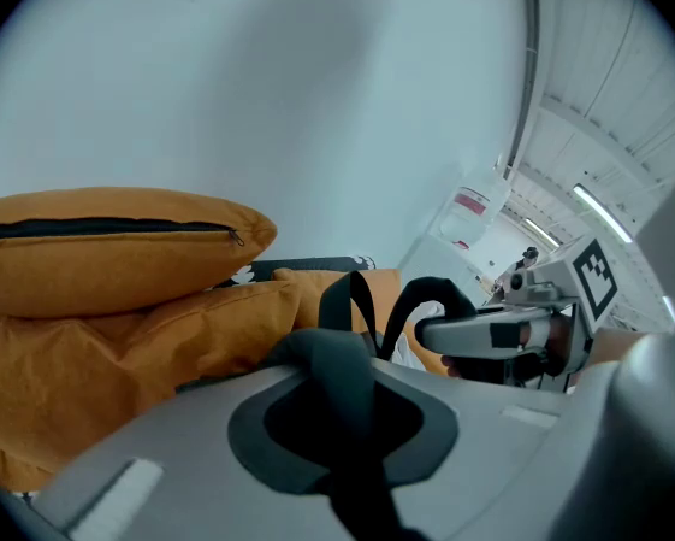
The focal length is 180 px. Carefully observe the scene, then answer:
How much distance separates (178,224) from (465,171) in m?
1.349

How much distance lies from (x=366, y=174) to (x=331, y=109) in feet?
0.628

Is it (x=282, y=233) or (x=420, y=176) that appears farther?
(x=420, y=176)

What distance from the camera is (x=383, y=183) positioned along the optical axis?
497mm

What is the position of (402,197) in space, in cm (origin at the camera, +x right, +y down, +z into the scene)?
(23.6, -26.9, 61.3)

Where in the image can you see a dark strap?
(335, 369)

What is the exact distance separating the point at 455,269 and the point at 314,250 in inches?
31.36

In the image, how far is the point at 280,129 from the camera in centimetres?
24.0

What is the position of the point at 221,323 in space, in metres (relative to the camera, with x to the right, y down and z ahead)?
(-0.119, 0.054, 0.166)

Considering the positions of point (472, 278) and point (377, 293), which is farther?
point (472, 278)

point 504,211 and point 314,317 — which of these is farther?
point 504,211

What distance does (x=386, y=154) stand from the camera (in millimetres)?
427

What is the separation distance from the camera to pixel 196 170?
19.9 centimetres

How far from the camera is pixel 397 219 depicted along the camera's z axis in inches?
27.53

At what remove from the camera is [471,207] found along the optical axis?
802 millimetres

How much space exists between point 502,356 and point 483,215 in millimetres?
1000

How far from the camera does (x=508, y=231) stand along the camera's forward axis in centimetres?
417.5

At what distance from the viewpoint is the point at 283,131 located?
24.6 centimetres
